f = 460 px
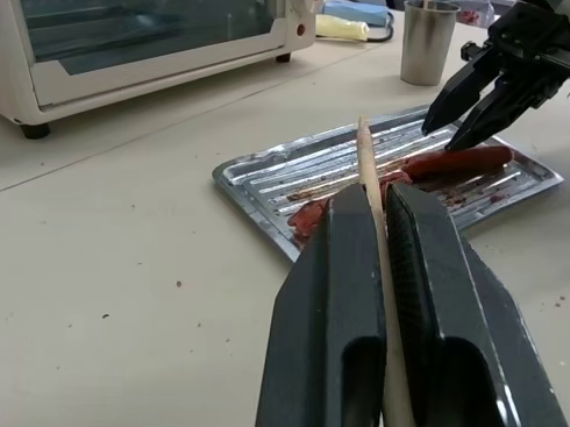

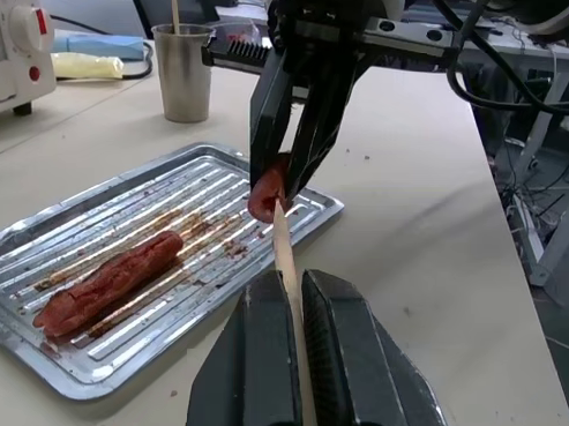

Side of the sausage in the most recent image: left.
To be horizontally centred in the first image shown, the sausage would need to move left.
